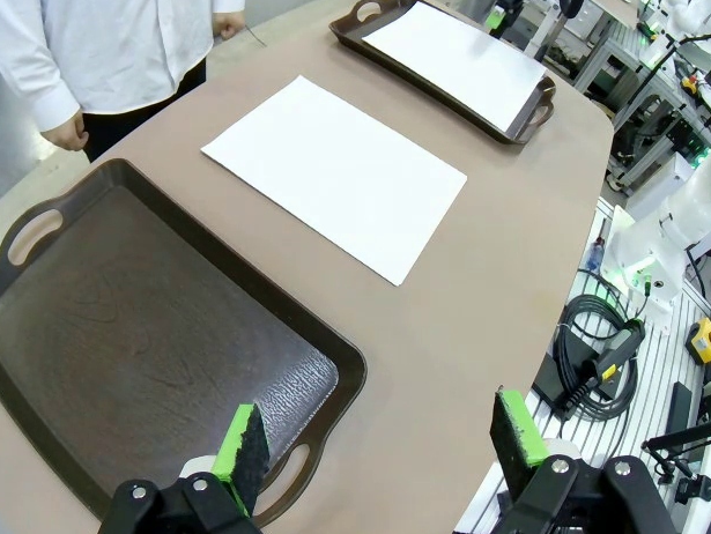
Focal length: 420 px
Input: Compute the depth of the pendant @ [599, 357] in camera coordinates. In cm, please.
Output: The distance from the camera to the pendant @ [599, 357] is 62.7 cm.
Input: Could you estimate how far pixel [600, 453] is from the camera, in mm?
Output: Seen from the camera, pixel [600, 453] lies at a depth of 581 mm.
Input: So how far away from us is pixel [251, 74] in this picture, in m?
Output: From the viewpoint of this photo, pixel [251, 74] is 0.575 m away.
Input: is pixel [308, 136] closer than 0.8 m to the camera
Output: Yes.
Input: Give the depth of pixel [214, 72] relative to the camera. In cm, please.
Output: In camera coordinates, pixel [214, 72] has a depth of 184.5 cm.
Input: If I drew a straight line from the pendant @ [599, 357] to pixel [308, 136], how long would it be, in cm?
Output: A string stretched from the pendant @ [599, 357] to pixel [308, 136] would measure 59.3 cm.
